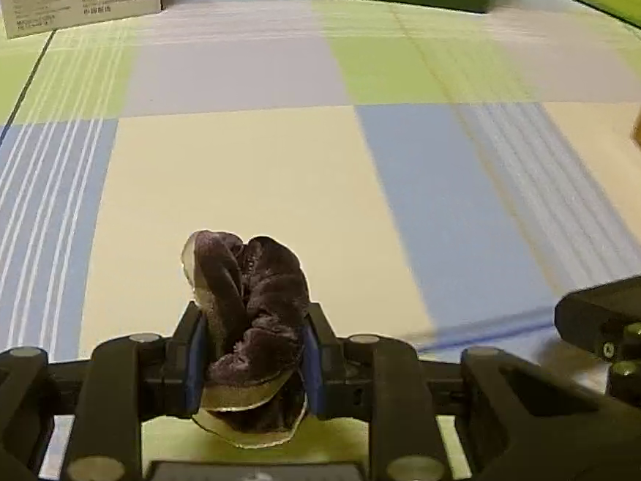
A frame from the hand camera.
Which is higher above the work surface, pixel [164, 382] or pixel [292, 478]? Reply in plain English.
It's pixel [292, 478].
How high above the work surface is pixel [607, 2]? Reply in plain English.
Its height is 19 millimeters.
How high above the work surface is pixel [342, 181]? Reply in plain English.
It's 0 millimeters up.
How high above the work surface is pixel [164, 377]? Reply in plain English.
It's 91 millimeters up.
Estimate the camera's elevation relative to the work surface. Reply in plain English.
It's 188 millimeters up.
